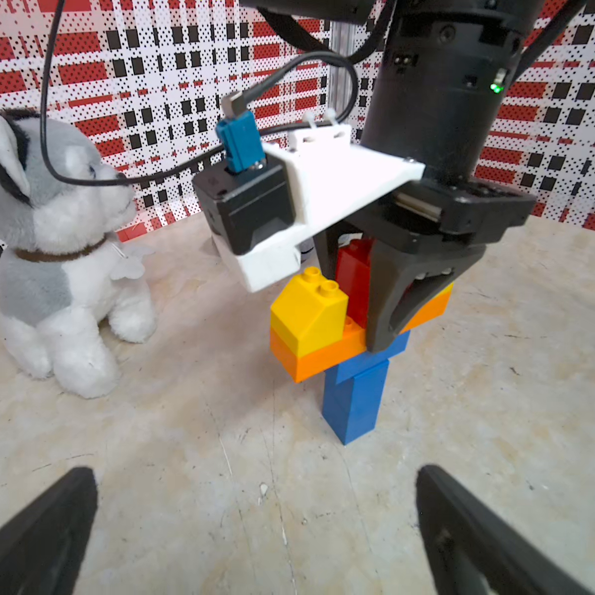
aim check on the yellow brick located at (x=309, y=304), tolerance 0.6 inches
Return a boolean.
false
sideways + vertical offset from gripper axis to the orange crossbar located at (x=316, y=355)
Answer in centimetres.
3.7 centimetres to the right, then 2.9 centimetres down
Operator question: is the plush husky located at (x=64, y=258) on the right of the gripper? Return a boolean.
false
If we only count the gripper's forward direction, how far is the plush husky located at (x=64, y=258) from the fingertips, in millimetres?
215 millimetres
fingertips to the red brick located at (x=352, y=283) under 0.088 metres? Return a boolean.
false
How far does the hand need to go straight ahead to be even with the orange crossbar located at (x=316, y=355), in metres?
0.094 metres
